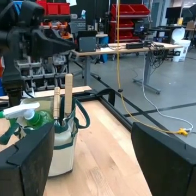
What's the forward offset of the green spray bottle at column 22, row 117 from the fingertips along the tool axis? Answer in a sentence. I'd say 27.7 centimetres.
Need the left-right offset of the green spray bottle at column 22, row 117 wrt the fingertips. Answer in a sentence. It comes to 13.4 centimetres to the left.
